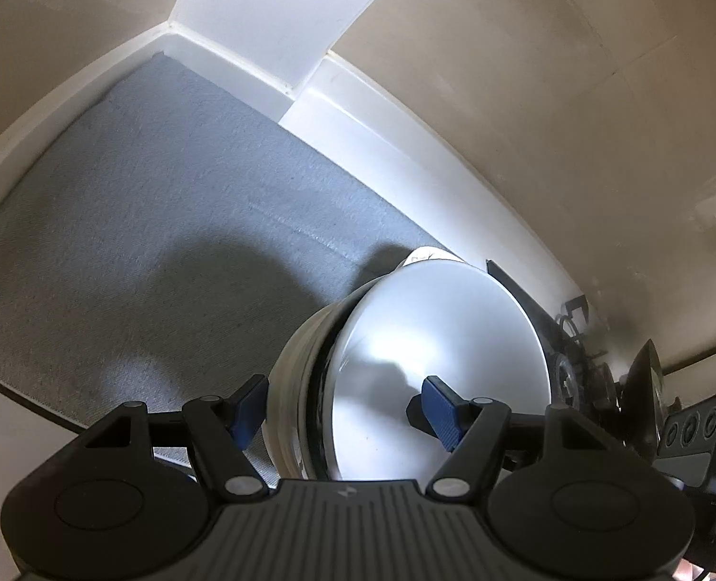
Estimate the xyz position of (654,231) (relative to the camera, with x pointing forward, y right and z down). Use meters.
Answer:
(0.498, 0.574, -0.117)

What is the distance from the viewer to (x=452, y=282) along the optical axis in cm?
16.5

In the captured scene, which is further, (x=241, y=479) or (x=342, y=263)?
(x=342, y=263)

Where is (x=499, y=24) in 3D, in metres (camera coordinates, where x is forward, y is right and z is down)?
(0.310, 0.170, -0.319)

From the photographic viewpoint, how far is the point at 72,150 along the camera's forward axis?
6.45 inches

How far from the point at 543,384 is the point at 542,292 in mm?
516

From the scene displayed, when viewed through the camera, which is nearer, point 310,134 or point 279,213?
point 279,213

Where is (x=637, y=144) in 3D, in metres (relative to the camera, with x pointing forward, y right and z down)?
(0.384, 0.433, -0.228)

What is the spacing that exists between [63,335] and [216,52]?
25.8 cm

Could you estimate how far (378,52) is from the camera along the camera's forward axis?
0.364 m

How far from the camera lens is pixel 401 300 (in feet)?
0.551

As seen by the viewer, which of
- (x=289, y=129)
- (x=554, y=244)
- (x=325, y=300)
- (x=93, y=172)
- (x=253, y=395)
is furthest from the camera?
(x=554, y=244)

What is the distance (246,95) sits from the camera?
27.7cm

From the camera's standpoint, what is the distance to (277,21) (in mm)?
229

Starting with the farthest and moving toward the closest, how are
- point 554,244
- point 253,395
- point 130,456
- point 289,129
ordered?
1. point 554,244
2. point 289,129
3. point 253,395
4. point 130,456

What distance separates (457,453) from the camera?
0.072 m

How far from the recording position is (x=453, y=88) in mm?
392

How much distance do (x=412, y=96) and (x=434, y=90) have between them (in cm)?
3.1

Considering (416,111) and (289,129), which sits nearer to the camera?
(289,129)

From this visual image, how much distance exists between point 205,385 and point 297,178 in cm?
19.4

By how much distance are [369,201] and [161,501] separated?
33.1 cm

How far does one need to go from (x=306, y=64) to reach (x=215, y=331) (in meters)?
0.235

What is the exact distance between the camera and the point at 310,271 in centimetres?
27.4
